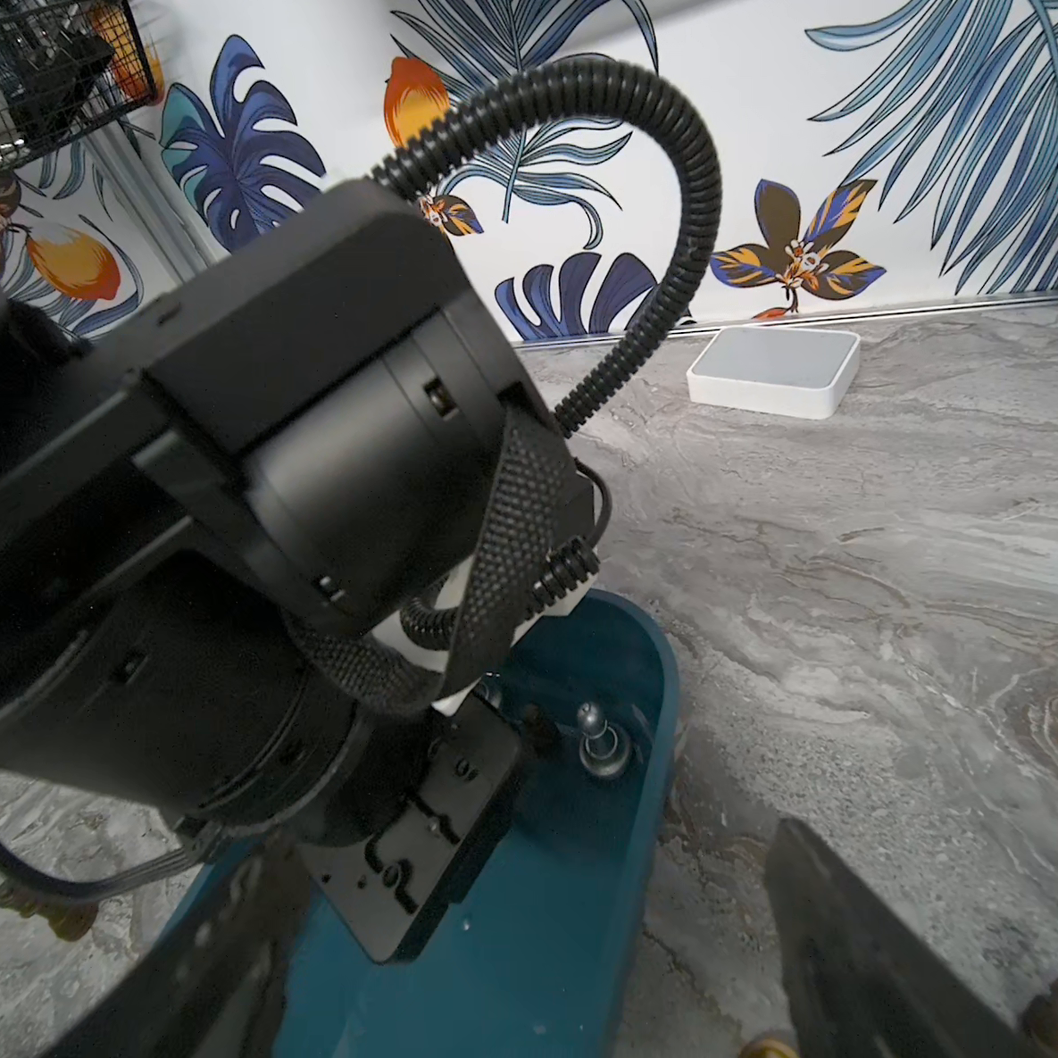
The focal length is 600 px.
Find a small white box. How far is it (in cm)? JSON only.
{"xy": [766, 368], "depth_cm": 42.8}
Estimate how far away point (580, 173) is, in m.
0.536
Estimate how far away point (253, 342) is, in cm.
9.8
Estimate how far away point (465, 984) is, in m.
0.237
